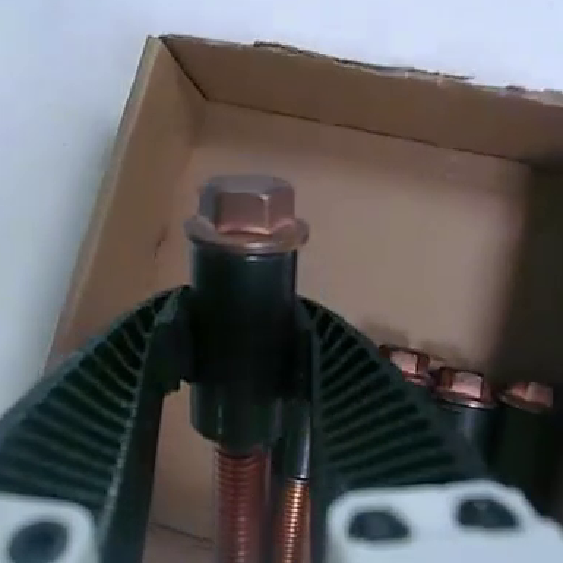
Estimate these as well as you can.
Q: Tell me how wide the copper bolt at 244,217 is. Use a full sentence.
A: The real width of the copper bolt at 244,217 is roughly 0.7 in.
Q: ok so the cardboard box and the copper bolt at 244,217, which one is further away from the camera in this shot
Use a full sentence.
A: Given the cardboard box and the copper bolt at 244,217, the farther one from the lens is the cardboard box.
